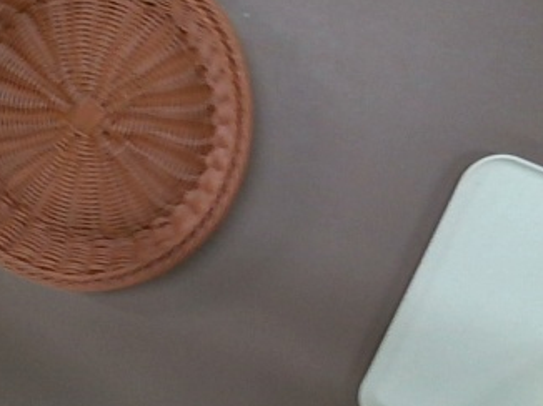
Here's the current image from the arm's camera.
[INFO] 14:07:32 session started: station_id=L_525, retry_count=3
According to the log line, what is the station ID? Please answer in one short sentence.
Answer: The station ID is L_525.
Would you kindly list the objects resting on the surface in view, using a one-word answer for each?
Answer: Basket, tray
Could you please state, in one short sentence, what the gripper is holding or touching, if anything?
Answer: No gripper is visible in the picture, and nothing is seen being held.
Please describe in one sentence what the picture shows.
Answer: The picture shows a round reddish-brown wicker basket at the upper left and part of a pale, tray-like object with rounded corners at the lower right, both on a plain greyish-brown surface.
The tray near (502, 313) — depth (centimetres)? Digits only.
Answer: 57.6
